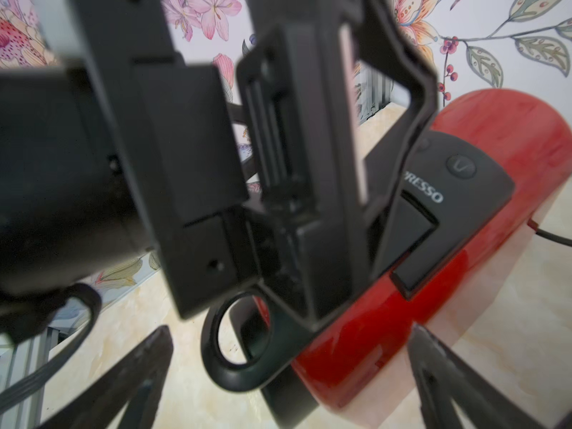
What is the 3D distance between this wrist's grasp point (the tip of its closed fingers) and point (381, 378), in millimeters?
43

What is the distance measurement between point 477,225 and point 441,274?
0.89 inches

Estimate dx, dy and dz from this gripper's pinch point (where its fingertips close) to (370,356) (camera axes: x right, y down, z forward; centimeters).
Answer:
(3.0, 0.3, -0.5)

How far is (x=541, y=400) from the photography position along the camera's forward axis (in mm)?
199

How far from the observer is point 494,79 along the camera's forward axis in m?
0.32

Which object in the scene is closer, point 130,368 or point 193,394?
point 130,368

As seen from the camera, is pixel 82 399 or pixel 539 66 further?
pixel 539 66

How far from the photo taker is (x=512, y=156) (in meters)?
0.11

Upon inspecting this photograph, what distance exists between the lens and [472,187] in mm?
101

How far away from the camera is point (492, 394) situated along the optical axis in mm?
64

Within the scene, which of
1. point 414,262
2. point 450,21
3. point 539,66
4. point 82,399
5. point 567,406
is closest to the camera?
point 82,399

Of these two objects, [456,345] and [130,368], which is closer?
[130,368]

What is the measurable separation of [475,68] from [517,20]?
6.6 cm

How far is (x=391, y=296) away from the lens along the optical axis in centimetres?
9.5

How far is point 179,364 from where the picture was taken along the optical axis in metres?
0.31

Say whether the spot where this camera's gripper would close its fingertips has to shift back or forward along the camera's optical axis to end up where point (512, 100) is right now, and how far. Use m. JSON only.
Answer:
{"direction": "forward", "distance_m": 0.029}

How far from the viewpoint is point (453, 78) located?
0.37 m

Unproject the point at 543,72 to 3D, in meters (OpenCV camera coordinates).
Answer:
(0.312, -0.160, 0.279)

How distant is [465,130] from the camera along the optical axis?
12.3 centimetres

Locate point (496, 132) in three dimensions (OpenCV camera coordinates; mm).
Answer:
(106, -39, 117)

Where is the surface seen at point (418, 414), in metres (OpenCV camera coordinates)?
(0.118, 0.165, 0.217)

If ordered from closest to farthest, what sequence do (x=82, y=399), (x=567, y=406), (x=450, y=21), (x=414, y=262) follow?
(x=82, y=399) → (x=414, y=262) → (x=567, y=406) → (x=450, y=21)

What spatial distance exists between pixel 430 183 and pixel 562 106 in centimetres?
34.0

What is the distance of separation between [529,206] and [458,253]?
0.04 meters

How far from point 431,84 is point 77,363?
50.2cm

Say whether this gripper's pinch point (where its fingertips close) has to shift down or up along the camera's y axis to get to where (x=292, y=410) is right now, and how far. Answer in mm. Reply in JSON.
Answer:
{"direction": "down", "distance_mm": 30}

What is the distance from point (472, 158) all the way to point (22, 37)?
1.314ft
